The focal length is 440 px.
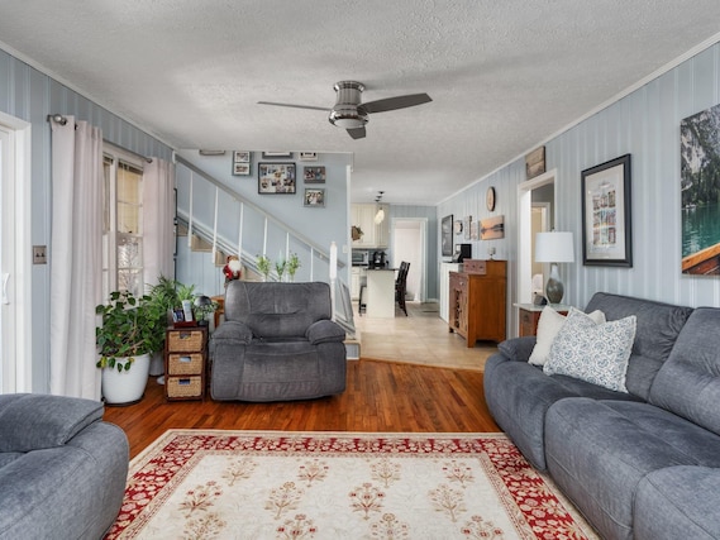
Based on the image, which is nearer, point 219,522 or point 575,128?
point 219,522

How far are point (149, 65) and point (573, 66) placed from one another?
9.17 feet

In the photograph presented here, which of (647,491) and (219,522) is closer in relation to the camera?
(647,491)

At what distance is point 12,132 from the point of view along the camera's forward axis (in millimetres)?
2733

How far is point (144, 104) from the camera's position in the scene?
144 inches

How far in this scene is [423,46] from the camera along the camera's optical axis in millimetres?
2617

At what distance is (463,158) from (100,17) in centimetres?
425

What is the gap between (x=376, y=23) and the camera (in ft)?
7.76

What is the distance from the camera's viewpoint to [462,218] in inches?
320

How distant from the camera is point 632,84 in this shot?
317cm

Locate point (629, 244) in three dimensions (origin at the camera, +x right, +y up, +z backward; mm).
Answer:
(1972, 186, -3232)

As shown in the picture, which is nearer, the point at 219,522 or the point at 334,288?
the point at 219,522

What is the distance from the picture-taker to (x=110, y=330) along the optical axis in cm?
346

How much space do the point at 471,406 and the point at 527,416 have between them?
1.13 m

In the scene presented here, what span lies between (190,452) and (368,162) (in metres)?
4.30

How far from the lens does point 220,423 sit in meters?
3.10

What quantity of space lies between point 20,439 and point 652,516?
217 centimetres

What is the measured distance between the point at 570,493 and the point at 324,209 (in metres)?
4.16

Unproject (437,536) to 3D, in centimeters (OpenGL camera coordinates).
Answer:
(32, -112, -184)

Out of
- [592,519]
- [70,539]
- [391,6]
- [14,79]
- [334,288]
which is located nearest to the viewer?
[70,539]

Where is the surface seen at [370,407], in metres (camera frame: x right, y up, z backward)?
(0.08, -1.08, -3.43)

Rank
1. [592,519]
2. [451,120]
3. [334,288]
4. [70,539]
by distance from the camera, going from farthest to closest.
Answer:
1. [334,288]
2. [451,120]
3. [592,519]
4. [70,539]

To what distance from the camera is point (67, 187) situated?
2983 millimetres
